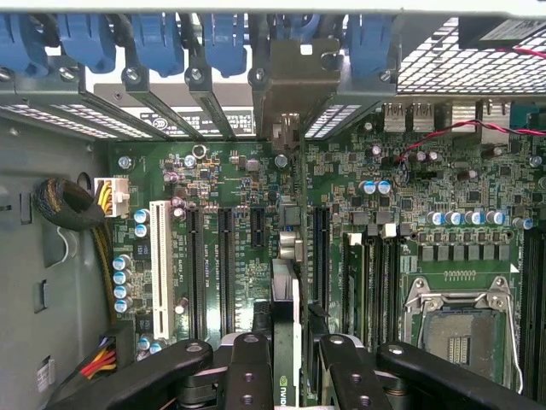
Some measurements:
Along the viewing direction, how far away is the green board at (230, 171)?
A. 0.13 m
B. 0.22 m
Answer:
B
Would you say the spot at pixel (449, 44) or the spot at pixel (198, 110) is farther from the camera?
A. the spot at pixel (449, 44)
B. the spot at pixel (198, 110)
Answer:
B
Give the depth of the spot at pixel (477, 279) relative to the camera.
A. 0.23 m
B. 0.12 m
C. 0.44 m
Answer:
A
Need to know the nearer one: the spot at pixel (465, 66) or the spot at pixel (512, 114).
A. the spot at pixel (512, 114)
B. the spot at pixel (465, 66)
Answer:
B
